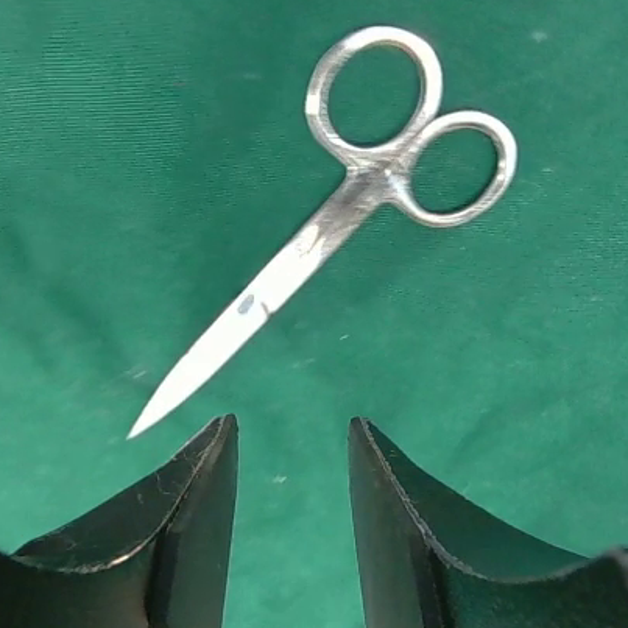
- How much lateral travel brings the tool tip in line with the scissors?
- Should be 2.0 cm right.
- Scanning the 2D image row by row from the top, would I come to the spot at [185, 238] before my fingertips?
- Yes.
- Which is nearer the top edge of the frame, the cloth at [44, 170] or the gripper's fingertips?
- The cloth at [44, 170] is closer to the top edge than the gripper's fingertips.
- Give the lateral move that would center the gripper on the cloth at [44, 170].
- From here, 5.6 cm left.
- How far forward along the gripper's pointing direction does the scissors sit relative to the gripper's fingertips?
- 4.4 cm forward.
